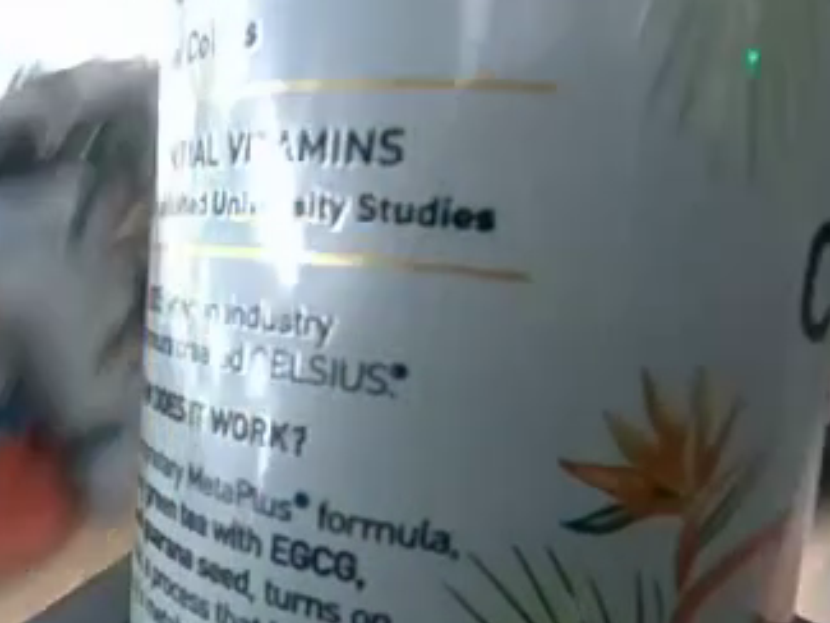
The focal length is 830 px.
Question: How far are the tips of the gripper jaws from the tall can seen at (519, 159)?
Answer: Approximately 6.8 cm.

